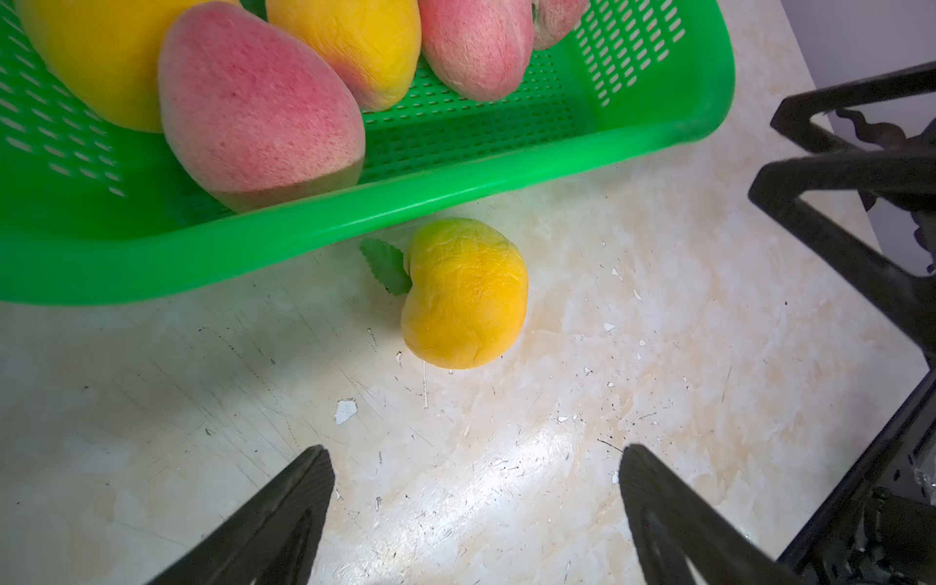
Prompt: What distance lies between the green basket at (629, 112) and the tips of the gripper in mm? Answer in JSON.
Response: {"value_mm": 267}

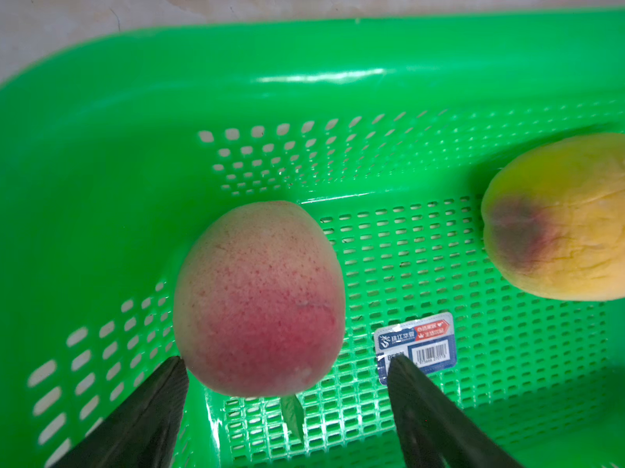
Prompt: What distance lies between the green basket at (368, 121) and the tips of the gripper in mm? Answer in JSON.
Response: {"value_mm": 85}

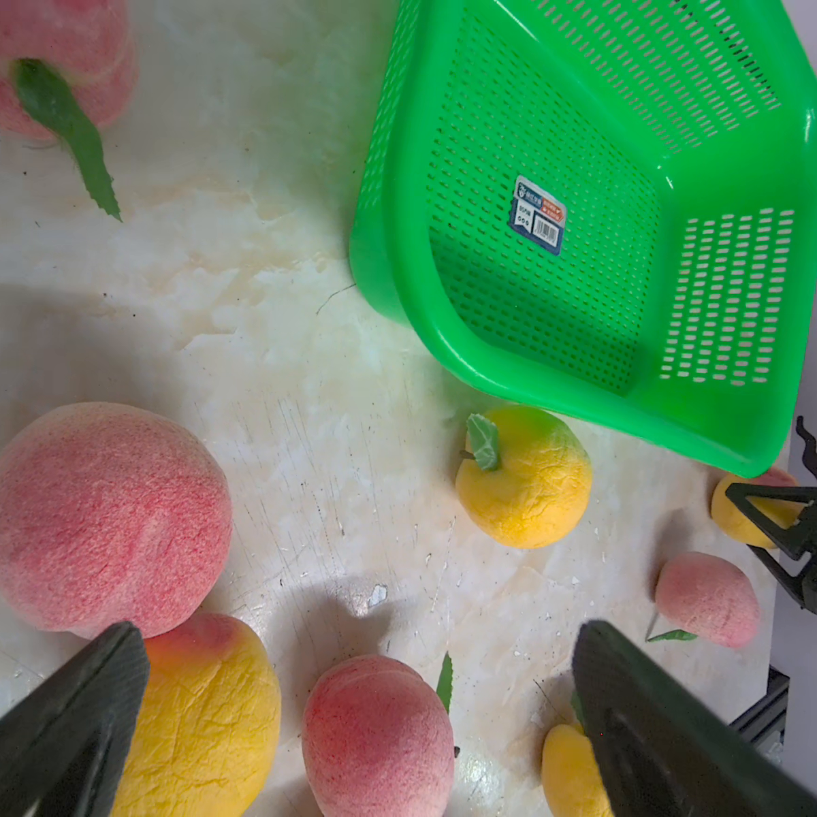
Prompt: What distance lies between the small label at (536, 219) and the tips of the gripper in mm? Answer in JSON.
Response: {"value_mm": 289}

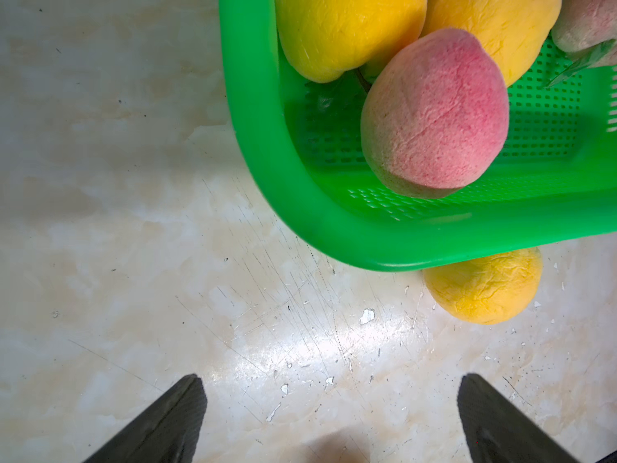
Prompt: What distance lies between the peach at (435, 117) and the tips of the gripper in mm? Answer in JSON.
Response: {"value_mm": 110}

